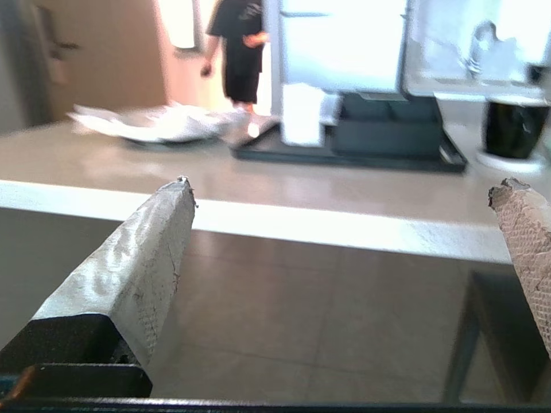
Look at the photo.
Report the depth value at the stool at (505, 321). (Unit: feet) 2.1
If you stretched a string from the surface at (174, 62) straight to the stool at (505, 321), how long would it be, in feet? 11.8
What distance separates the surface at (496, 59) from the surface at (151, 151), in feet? 8.3
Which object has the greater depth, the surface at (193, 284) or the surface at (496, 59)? surface at (496, 59)
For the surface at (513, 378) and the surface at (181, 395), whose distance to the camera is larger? surface at (181, 395)
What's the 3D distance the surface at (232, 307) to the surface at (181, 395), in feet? 1.6
